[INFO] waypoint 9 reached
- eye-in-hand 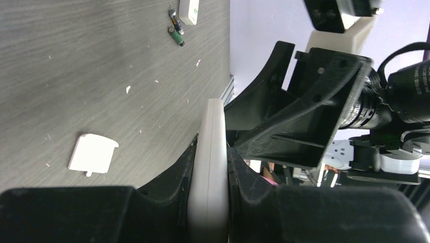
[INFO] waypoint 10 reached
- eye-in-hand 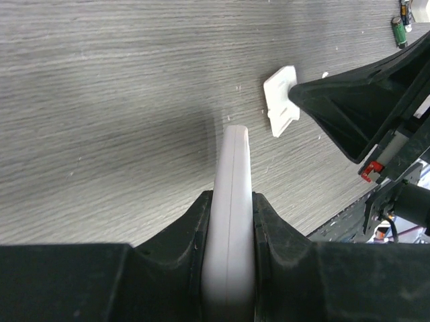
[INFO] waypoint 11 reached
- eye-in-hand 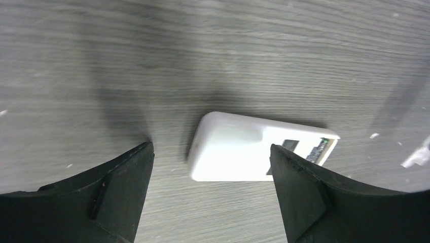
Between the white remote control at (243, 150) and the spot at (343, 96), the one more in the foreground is the white remote control at (243, 150).
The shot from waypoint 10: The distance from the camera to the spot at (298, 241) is 0.081 m.
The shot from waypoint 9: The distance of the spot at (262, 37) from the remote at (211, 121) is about 0.630 m.
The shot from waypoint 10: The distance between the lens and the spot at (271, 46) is 0.214 m.
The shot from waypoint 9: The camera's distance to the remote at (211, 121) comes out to 0.145 m.
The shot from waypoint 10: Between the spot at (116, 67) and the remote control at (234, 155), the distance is 0.077 m.
